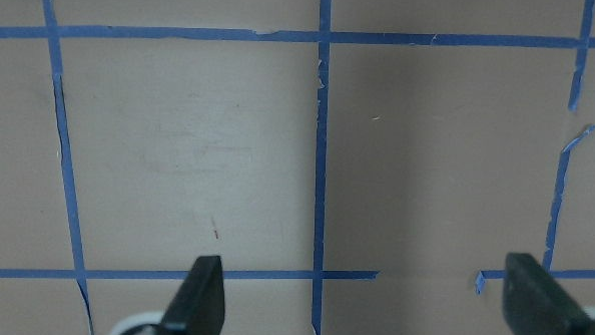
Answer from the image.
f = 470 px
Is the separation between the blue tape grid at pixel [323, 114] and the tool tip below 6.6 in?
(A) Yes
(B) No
B
